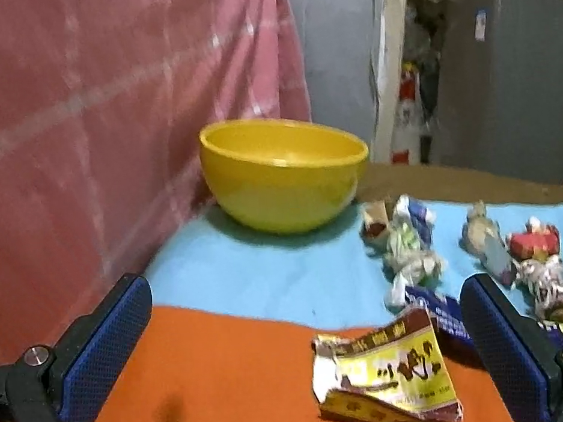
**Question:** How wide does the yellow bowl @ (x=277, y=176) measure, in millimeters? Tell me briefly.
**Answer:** roughly 115 mm

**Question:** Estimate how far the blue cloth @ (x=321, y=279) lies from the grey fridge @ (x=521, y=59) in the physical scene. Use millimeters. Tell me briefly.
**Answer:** Just about 1098 mm.

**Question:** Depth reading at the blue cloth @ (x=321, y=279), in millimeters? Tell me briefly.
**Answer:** The depth is 235 mm.

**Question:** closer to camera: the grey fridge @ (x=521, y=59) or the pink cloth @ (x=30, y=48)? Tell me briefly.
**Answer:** It looks like the pink cloth is nearer.

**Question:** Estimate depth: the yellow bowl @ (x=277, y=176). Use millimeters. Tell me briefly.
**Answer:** Roughly 242 mm.

